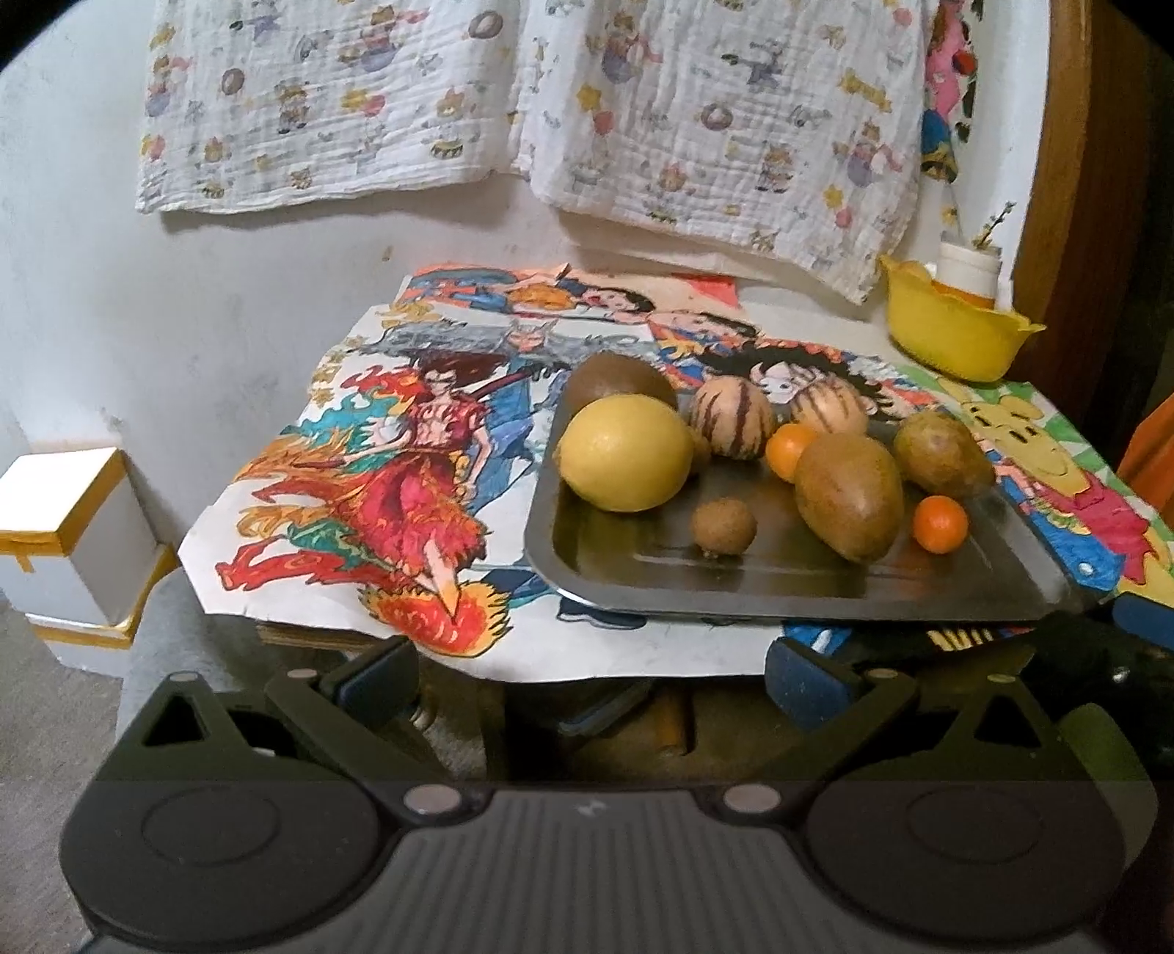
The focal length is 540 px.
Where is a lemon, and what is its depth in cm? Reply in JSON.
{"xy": [625, 452], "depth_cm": 23.8}
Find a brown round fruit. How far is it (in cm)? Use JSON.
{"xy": [723, 525], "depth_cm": 23.5}
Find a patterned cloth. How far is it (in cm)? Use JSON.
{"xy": [760, 127], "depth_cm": 48.1}
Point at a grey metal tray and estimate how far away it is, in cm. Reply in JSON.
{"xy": [609, 561], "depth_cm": 23.7}
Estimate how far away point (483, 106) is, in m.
0.449
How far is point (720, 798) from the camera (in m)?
0.059
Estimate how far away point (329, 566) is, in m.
0.198
